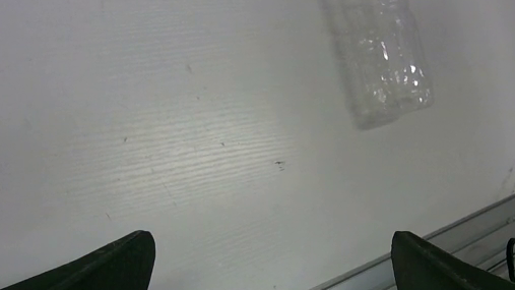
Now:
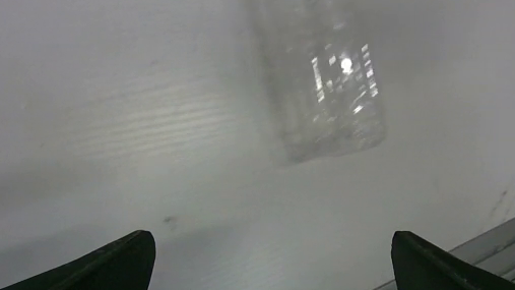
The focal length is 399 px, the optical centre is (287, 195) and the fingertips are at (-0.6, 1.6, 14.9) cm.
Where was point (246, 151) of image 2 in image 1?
[329, 116]
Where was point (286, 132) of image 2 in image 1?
[356, 105]
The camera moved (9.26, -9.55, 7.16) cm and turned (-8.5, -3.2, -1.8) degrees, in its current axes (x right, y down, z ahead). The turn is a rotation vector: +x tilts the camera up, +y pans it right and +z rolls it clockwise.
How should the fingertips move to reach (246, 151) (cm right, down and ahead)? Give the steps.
Match in image 1: (329, 116)
Lens distortion: small
Corrected for the turn = (329, 116) rotated by (8.5, 3.2, 1.8) degrees = (358, 53)
Parallax in x = 358 − 246 = 112 px
Pixels from centre = 358 − 287 = 71 px
Depth = (focal length × move right − pixels from centre × move ahead) / parallax = (399 × 9.26 − 71 × 7.16) / 112 = (3694.74 − 508.36) / 112 = 3186.38 / 112 = 28.4 cm
Right of the camera = (x − centre x) × depth / focal length = (246 − 287) × 28.4 / 399 = -2.9 cm
Down from the camera = (y − centre y) × depth / focal length = (151 − 195) × 28.4 / 399 = -3.1 cm
Offset = (right, down, depth) − fingertips = (-2.9, -3.1, 28.4) − (-0.6, 1.6, 14.9) = (-2.3, -4.7, 13.5) cm
Would the fingertips close on that exact spot? no
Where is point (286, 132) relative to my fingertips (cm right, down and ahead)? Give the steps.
Match in image 1: (356, 105)
Lens distortion: small
Corrected for the turn = (356, 105) rotated by (8.5, 3.2, 1.8) degrees = (387, 41)
Parallax in x = 387 − 286 = 101 px
Pixels from centre = 387 − 287 = 100 px
Depth = (focal length × move right − pixels from centre × move ahead) / parallax = (399 × 9.26 − 100 × 7.16) / 101 = (3694.74 − 716) / 101 = 2978.74 / 101 = 29.5 cm
Right of the camera = (x − centre x) × depth / focal length = (286 − 287) × 29.5 / 399 = -0.1 cm
Down from the camera = (y − centre y) × depth / focal length = (132 − 195) × 29.5 / 399 = -4.7 cm
Offset = (right, down, depth) − fingertips = (-0.1, -4.7, 29.5) − (-0.6, 1.6, 14.9) = (0.5, -6.3, 14.6) cm
Would the fingertips close on that exact spot? no
